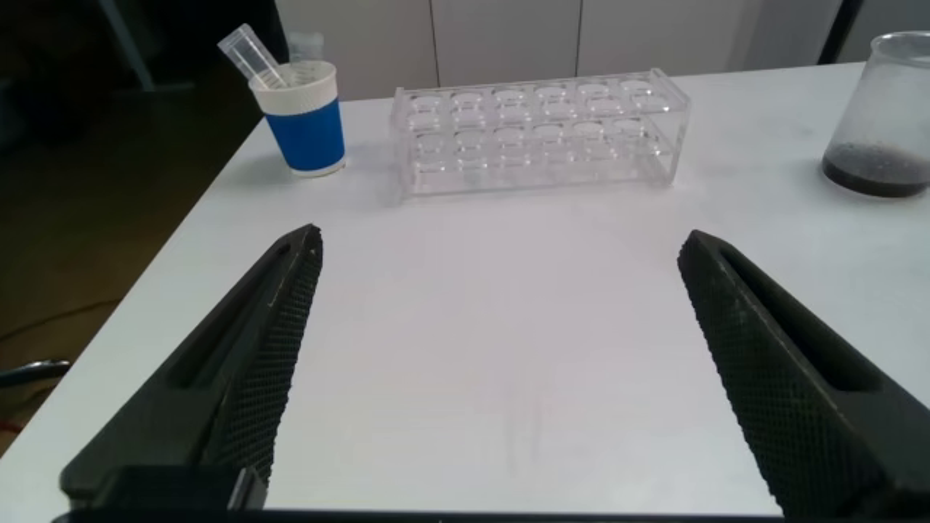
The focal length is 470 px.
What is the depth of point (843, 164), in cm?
37.6
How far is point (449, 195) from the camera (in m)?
0.419
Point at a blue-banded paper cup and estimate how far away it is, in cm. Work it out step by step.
Location: (298, 108)
Endpoints: (296, 87), (325, 174)
Size in pixels = sqrt((325 - 296)^2 + (174 - 87)^2) = 92 px
Physical size ≈ 8.6 cm
Distance from the camera = focal length * physical size / size in pixels = 470 * 8.6 / 92 = 43.9 cm
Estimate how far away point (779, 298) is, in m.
0.091
